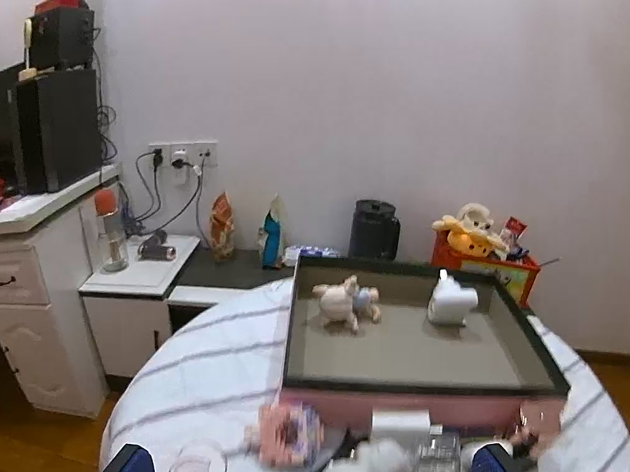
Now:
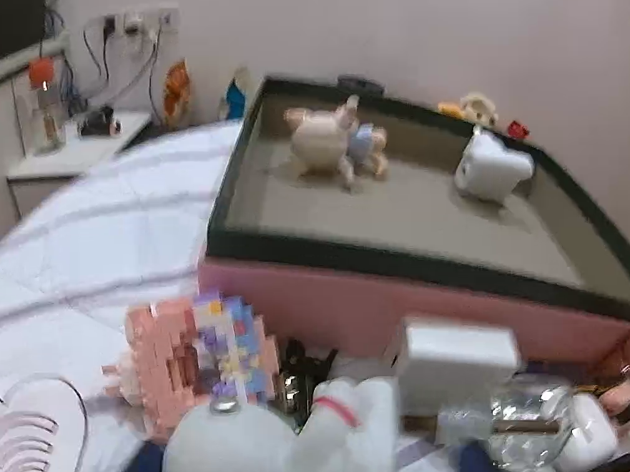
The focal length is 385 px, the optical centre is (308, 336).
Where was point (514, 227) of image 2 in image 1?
[468, 341]
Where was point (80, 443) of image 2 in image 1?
[224, 471]
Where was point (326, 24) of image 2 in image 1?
[341, 154]
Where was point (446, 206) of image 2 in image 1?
[419, 334]
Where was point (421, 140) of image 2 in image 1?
[405, 287]
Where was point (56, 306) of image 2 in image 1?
[197, 408]
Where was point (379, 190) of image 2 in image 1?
[375, 330]
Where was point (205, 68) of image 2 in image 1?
[243, 198]
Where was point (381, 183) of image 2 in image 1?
[376, 324]
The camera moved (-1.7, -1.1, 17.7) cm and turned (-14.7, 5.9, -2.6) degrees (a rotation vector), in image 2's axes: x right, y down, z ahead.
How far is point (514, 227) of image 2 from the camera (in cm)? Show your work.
Same point in image 1: (468, 341)
Lens distortion: too large to triangulate
Depth by eye ≈ 28.0 cm
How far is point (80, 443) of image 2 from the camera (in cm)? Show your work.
Same point in image 1: (224, 471)
Lens distortion: too large to triangulate
Depth by eye ≈ 11.9 cm
